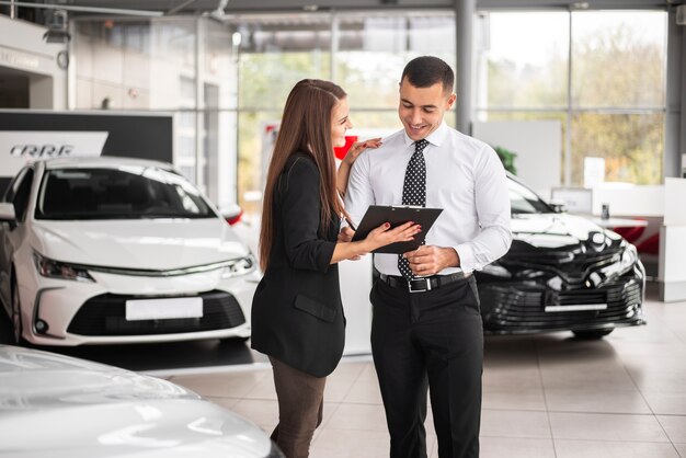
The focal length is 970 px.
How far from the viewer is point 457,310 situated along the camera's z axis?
9.46 feet

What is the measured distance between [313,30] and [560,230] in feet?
33.3

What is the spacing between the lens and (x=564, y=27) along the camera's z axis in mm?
15312

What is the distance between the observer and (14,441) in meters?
1.63

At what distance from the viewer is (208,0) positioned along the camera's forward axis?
48.9 ft

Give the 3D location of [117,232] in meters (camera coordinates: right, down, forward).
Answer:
(-1.43, 0.02, 6.13)

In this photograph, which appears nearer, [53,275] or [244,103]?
[53,275]

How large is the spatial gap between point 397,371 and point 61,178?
15.0 ft

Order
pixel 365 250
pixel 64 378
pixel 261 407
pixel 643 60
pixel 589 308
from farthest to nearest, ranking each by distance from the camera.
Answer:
pixel 643 60, pixel 589 308, pixel 261 407, pixel 365 250, pixel 64 378

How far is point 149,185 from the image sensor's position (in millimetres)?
6980

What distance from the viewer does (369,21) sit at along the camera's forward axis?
15844 mm

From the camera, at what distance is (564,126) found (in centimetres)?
1547

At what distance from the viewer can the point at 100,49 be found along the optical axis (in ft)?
54.3

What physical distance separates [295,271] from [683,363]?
4473mm

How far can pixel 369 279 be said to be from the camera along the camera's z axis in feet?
20.7

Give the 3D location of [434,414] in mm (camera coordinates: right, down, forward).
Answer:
(284, 577, 2998)

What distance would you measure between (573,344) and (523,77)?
30.0ft

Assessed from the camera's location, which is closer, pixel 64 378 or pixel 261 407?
pixel 64 378

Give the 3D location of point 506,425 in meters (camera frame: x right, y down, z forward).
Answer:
(0.82, 0.98, 4.83)

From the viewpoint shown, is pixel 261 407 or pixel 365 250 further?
pixel 261 407

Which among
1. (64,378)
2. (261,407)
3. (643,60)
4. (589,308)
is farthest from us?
(643,60)

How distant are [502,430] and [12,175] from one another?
7.12m

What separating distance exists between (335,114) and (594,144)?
13288mm
